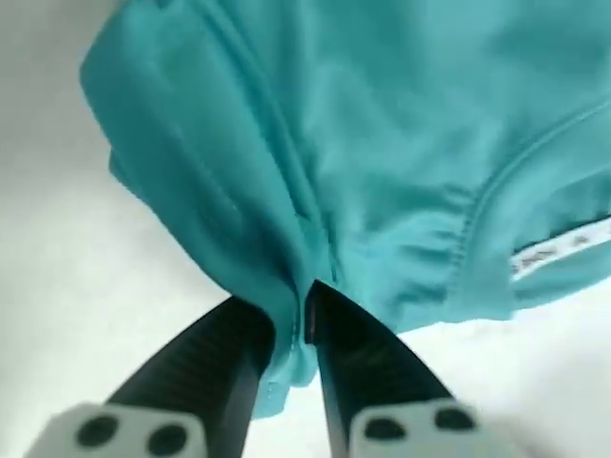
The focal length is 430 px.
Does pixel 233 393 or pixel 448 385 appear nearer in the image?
pixel 233 393

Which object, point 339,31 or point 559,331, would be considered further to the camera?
point 559,331

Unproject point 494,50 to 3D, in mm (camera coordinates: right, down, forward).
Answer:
(61, -61, 147)

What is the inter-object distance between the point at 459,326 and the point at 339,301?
0.314 ft

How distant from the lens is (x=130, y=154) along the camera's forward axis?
135 millimetres

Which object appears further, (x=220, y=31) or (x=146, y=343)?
(x=146, y=343)

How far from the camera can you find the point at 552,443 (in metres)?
0.229

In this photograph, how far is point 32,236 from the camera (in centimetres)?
15.1

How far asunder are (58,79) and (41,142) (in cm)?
2.1

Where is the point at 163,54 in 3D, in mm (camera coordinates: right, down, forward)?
(-45, -52, 129)

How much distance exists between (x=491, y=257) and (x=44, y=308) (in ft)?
0.558

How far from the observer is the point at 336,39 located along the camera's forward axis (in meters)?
0.138

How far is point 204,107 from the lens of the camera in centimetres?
13.4

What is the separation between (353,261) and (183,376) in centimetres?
8.3

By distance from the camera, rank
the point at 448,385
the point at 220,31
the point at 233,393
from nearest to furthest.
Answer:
the point at 233,393 → the point at 220,31 → the point at 448,385

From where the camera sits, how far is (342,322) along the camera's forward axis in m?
0.111

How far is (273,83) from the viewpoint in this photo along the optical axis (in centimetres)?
14.0

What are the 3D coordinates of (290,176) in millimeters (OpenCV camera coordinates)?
(-8, -18, 148)

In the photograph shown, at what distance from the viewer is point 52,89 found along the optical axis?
137 mm

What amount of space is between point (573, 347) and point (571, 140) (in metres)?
0.108

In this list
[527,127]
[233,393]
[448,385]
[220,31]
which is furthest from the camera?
[448,385]

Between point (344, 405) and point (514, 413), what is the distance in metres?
0.174

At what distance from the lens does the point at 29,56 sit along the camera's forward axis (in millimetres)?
133
